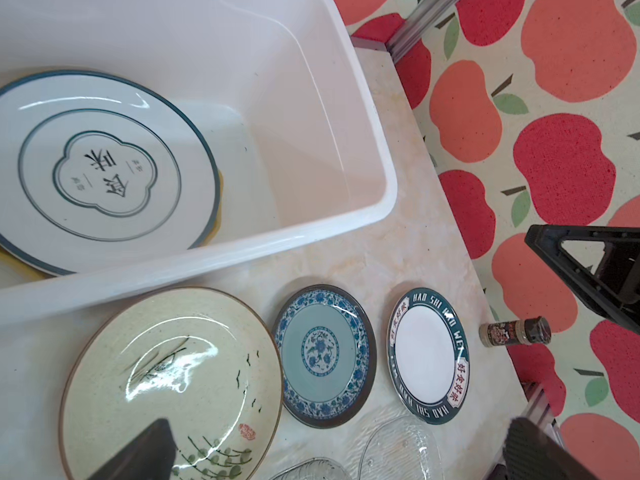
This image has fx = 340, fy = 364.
(1) Tell which is farther away: the spot at (x=525, y=167) or the spot at (x=181, y=200).
Solution: the spot at (x=525, y=167)
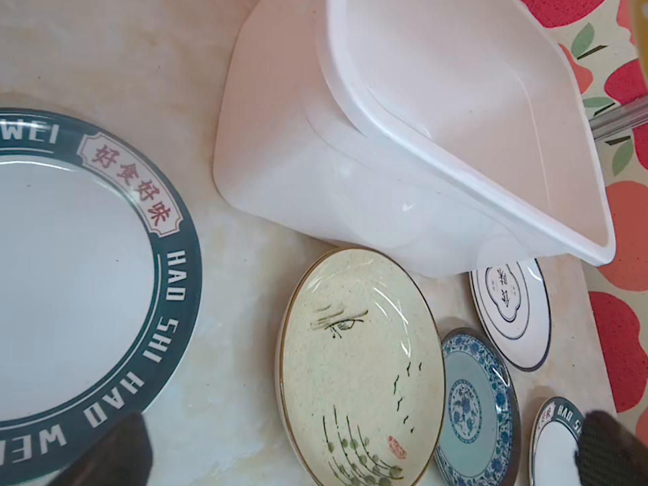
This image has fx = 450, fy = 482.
(2) Tell which is farther away: the spot at (x=370, y=312) or the spot at (x=329, y=165).
Solution: the spot at (x=370, y=312)
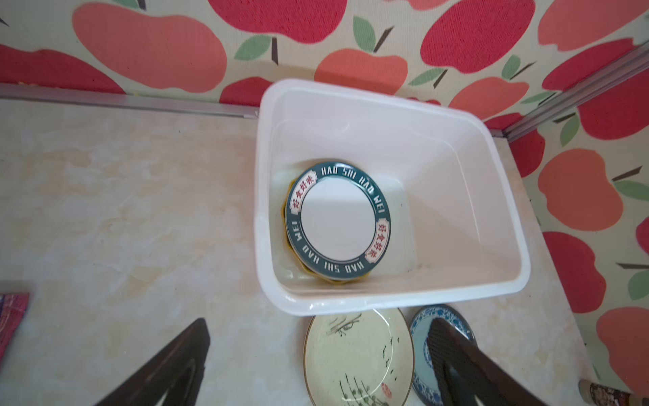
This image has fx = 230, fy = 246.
(3) Tell which is farther away: the spot at (x=524, y=32) or the spot at (x=121, y=163).
Solution: the spot at (x=524, y=32)
